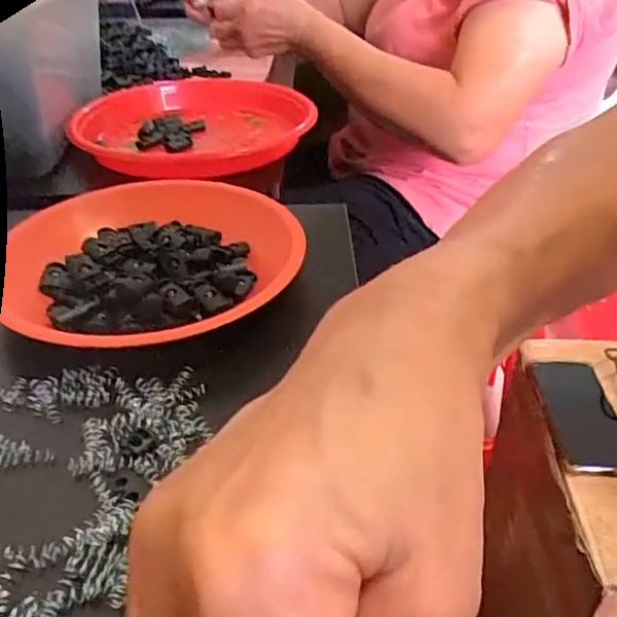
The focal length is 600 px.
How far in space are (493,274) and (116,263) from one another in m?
0.278

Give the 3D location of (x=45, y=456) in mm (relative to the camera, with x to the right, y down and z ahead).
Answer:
(-120, 67, 276)

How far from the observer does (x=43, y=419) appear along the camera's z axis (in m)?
0.299

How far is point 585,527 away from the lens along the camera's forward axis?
1.778ft

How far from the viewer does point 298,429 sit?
0.426 feet

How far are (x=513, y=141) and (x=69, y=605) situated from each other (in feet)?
2.499

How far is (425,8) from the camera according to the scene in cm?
79.7

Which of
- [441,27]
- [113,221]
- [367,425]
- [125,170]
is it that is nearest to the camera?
[367,425]

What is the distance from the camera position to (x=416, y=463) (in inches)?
4.86

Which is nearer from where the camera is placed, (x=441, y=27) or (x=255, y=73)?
(x=441, y=27)

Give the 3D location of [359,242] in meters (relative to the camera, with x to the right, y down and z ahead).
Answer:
(0.071, -0.092, 0.841)

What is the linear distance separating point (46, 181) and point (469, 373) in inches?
21.28

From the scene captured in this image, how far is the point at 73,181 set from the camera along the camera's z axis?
0.578 metres

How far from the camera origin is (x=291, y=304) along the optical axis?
0.468 meters

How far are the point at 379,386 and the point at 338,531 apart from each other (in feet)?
0.117

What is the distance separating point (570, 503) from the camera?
0.567 meters

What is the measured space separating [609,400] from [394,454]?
2.139 feet

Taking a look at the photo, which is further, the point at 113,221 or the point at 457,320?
the point at 113,221

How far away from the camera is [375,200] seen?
827 millimetres

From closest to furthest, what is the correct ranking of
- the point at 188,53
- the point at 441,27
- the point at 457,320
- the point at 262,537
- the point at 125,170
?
the point at 262,537 < the point at 457,320 < the point at 125,170 < the point at 441,27 < the point at 188,53

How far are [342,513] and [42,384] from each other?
0.803 feet

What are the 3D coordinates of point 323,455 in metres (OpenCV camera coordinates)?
(0.003, 0.029, 0.120)

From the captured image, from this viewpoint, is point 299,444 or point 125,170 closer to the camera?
point 299,444
